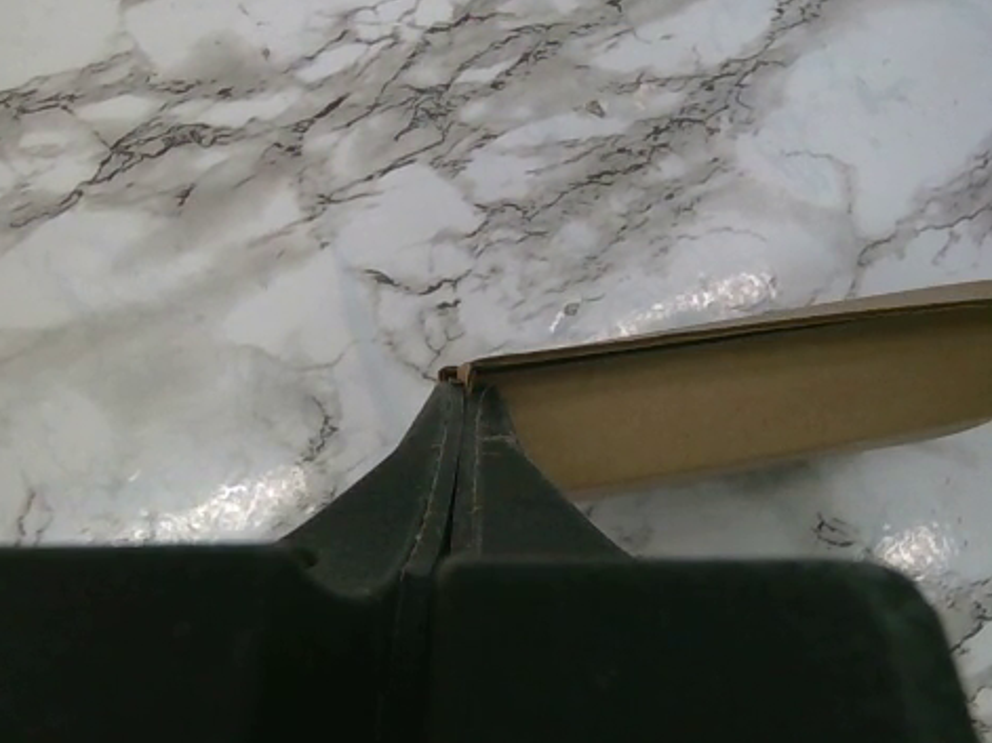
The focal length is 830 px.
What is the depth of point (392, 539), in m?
0.081
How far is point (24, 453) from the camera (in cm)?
21.8
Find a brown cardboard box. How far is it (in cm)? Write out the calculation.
Location: (862, 373)
Opposite edges: (772, 315), (794, 456)
Span in pixels = sqrt((794 - 772)**2 + (456 - 315)**2) = 143 px
Physical span ~ 2.8 cm
Distance = focal length * physical span / span in pixels = 830 * 2.8 / 143 = 16.3 cm
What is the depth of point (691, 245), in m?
0.263
